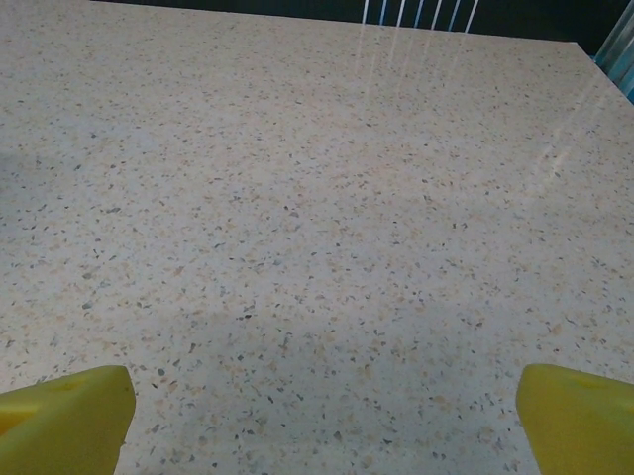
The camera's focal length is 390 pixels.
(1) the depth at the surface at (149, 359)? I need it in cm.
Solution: around 16.5 centimeters
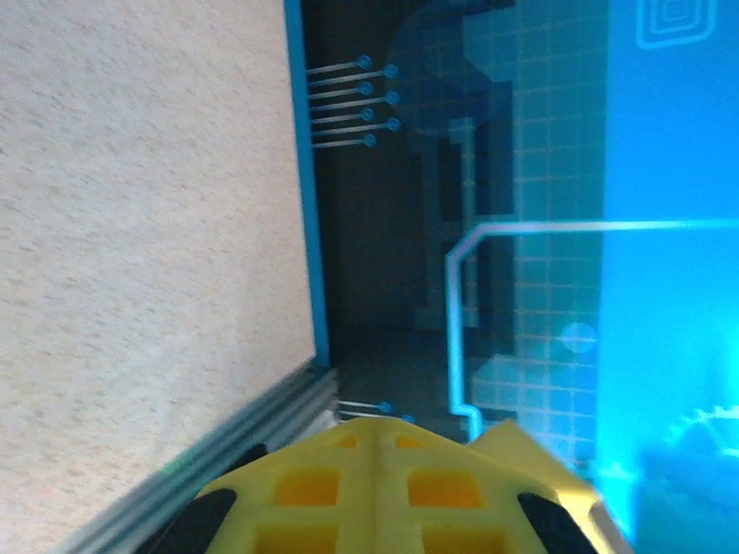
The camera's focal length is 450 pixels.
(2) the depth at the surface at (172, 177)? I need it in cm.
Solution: around 43.5 centimeters
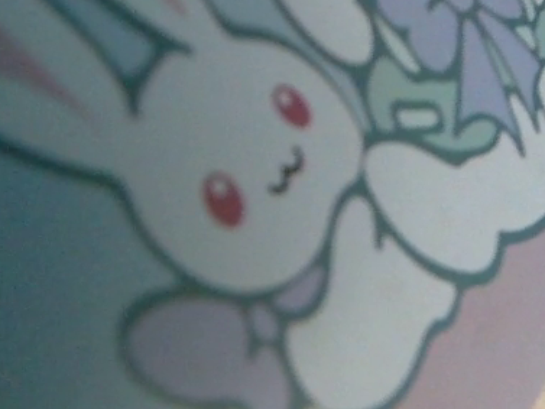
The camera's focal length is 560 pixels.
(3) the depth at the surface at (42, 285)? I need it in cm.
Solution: around 3.1 centimeters
